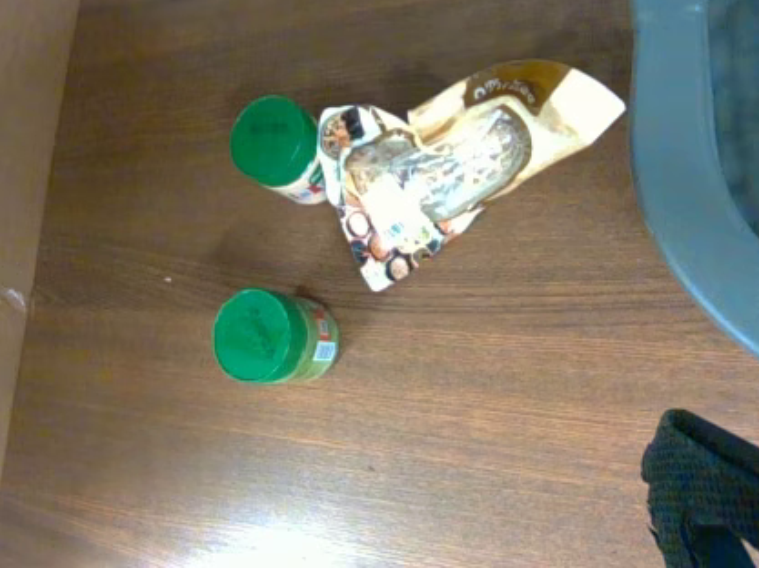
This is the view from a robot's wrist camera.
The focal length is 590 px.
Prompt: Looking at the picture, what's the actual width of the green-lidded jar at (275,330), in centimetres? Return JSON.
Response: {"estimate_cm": 6.1}

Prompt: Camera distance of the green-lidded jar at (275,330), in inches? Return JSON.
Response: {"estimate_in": 16.2}

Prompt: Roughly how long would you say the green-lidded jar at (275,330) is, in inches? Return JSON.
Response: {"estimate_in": 3.7}

